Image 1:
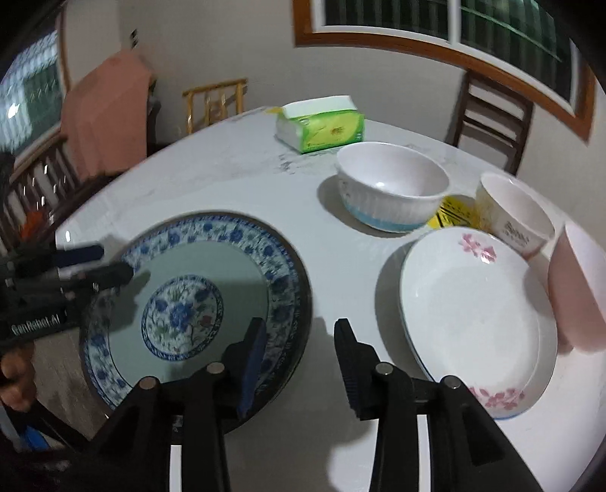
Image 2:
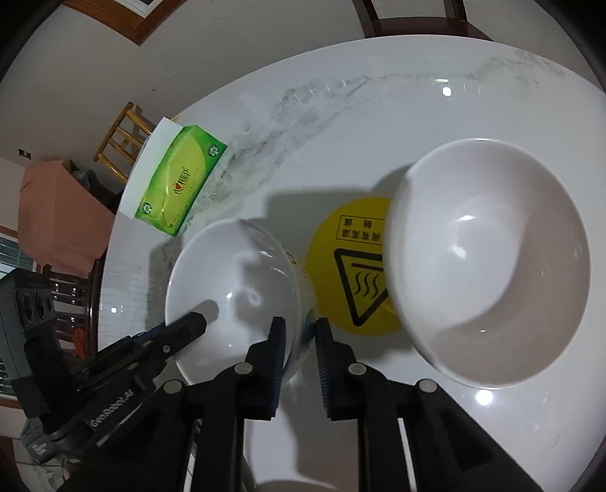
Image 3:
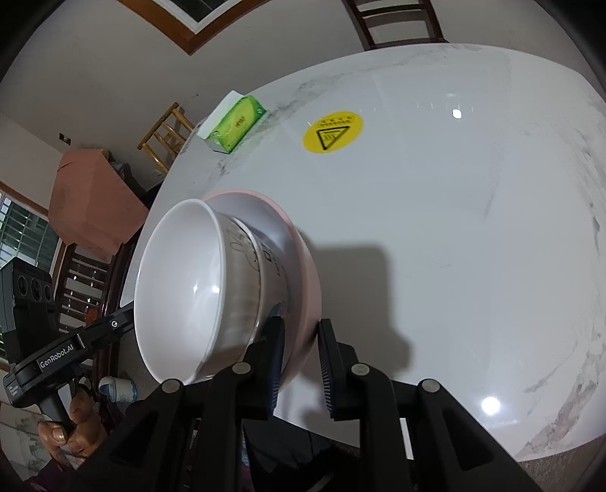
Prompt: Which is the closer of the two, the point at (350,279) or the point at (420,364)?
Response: The point at (420,364).

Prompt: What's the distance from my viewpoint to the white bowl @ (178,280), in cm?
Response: 16.6 centimeters.

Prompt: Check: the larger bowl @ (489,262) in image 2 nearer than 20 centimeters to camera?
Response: Yes.

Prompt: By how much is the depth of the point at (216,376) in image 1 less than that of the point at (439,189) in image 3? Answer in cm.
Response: 13.2 centimeters.

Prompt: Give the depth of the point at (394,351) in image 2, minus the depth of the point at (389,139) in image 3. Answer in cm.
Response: -11.7 centimeters.

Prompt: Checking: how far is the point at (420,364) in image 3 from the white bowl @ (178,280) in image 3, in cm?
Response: 20.9 centimeters.

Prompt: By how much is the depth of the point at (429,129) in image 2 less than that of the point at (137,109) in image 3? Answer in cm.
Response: 97.7 centimeters.

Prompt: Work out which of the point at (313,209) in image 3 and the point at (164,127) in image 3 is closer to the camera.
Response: The point at (313,209) in image 3.

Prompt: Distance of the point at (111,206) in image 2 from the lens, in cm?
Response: 186.8 centimeters.

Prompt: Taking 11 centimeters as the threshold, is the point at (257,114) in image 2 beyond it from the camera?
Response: Yes.

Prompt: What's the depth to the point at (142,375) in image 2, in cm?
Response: 9.0 centimeters.

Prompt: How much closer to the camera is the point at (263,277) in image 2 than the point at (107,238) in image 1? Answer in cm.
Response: 7.2 centimeters.

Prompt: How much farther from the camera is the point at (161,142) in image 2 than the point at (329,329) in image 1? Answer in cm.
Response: 5.5 centimeters.

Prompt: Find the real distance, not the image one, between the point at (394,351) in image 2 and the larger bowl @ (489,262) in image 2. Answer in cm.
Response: 8.9 centimeters.

